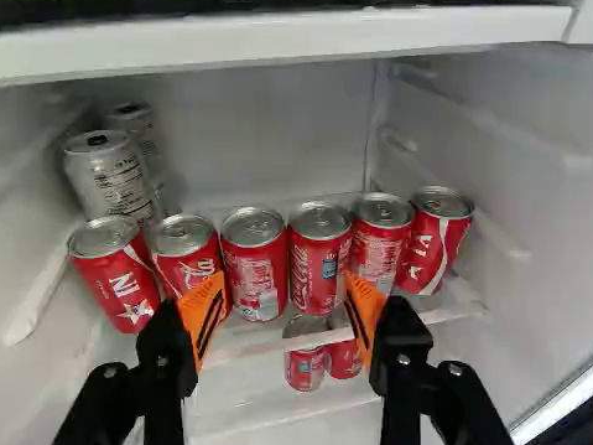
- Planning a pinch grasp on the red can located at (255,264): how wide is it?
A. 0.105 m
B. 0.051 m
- B
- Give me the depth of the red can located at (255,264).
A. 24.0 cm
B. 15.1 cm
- A
